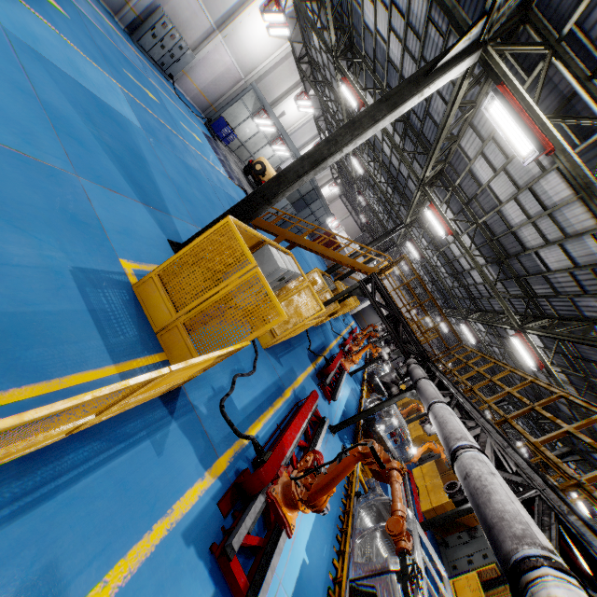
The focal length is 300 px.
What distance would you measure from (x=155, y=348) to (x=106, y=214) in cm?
300

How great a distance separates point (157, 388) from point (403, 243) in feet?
97.2

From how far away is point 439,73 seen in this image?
6180 millimetres

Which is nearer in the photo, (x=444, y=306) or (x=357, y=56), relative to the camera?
(x=357, y=56)

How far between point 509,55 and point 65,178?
32.5 feet

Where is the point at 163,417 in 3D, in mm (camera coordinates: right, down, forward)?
(-2025, 1787, 4484)

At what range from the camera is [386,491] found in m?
12.1

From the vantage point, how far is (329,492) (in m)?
4.65

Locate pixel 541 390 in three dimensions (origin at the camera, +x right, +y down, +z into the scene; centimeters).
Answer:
(1465, 554, 1800)

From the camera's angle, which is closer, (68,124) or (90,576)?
(90,576)

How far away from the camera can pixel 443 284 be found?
2028 cm

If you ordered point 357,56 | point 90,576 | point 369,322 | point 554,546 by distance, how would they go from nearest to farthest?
point 90,576
point 554,546
point 357,56
point 369,322

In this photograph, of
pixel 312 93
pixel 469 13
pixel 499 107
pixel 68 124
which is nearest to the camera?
pixel 499 107

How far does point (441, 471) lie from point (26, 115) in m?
24.1

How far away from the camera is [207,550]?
394 centimetres

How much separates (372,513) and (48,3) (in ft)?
56.8

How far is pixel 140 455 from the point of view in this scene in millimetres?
3842

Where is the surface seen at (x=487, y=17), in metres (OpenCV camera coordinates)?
(3.51, -5.23, 5.55)

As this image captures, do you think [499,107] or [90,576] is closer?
[90,576]

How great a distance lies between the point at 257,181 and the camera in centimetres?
2300

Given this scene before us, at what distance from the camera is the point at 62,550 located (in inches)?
107

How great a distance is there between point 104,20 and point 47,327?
56.3ft

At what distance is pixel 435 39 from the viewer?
29.7ft
